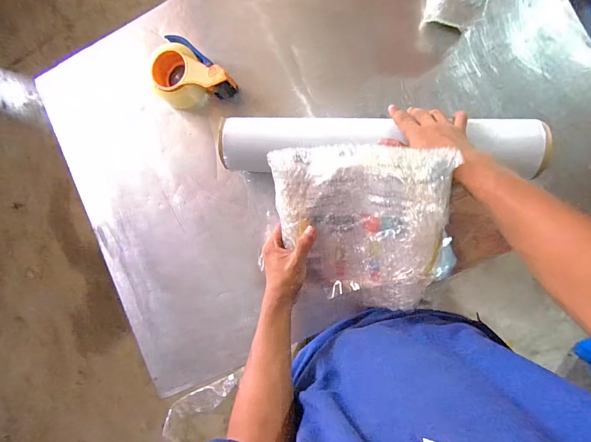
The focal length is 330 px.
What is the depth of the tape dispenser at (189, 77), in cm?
66.7
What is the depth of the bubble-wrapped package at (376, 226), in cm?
47.6
